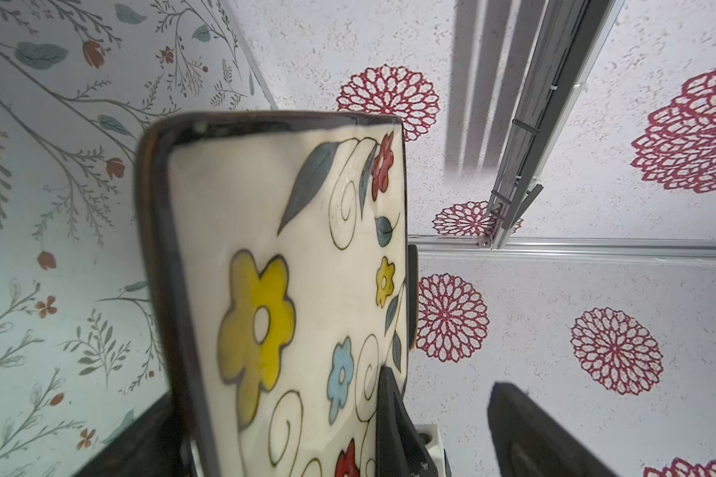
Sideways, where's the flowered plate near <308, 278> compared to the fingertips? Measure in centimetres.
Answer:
1.2 cm to the left.
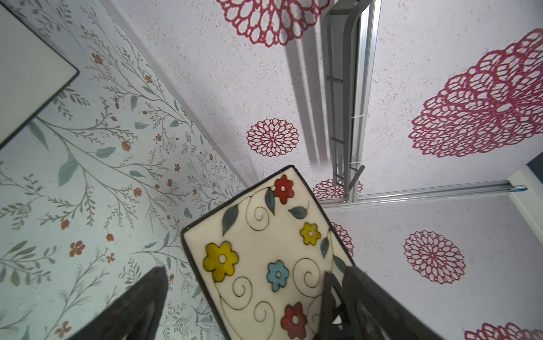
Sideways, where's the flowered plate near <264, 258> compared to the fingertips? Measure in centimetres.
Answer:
1.5 cm to the right.
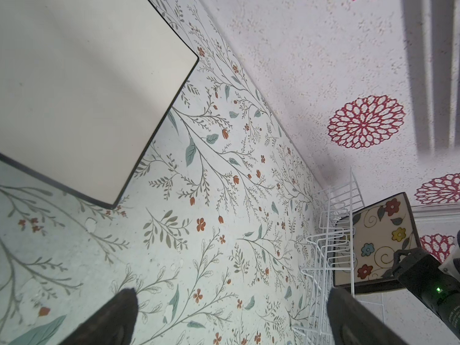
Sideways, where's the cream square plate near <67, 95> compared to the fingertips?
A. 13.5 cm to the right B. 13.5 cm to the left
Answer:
B
